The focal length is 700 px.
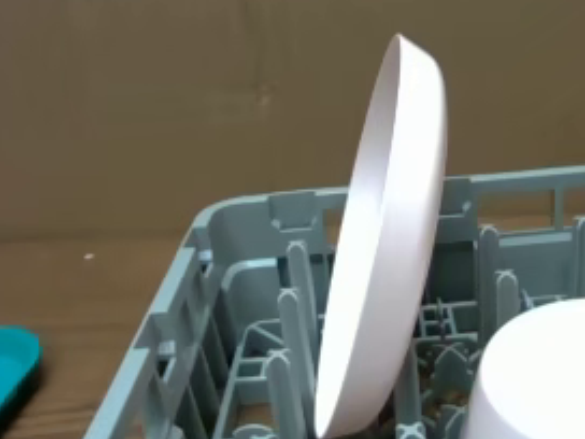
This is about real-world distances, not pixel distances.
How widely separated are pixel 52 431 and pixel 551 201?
1.118ft

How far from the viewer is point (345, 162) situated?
2.028 feet

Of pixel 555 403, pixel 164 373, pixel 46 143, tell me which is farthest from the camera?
pixel 46 143

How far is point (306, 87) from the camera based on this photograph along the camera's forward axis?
597 millimetres

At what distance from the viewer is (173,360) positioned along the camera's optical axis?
0.330m

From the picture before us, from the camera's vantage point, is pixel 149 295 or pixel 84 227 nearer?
pixel 149 295

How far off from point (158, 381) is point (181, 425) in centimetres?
4.1

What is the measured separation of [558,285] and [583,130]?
0.196m

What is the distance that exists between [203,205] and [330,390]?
0.350 metres

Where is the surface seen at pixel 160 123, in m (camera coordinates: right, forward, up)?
(-0.113, 0.634, 0.083)

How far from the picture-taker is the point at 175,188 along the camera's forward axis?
2.159ft

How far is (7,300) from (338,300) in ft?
1.101

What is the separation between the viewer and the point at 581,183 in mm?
407

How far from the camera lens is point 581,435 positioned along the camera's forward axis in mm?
225

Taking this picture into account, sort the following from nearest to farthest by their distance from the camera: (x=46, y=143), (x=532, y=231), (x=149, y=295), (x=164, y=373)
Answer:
(x=164, y=373) → (x=532, y=231) → (x=149, y=295) → (x=46, y=143)

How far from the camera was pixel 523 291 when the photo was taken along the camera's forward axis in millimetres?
432

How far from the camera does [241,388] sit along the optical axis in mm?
410

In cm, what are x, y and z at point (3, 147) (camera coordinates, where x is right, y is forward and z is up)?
(-26.0, 67.3, 6.4)

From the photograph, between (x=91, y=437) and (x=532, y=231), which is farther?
(x=532, y=231)

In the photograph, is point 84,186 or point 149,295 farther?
point 84,186

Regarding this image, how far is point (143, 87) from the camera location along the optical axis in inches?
24.55

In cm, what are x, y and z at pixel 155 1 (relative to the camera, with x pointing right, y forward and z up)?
(-10.8, 59.0, 17.6)

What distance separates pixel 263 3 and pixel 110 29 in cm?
13.2
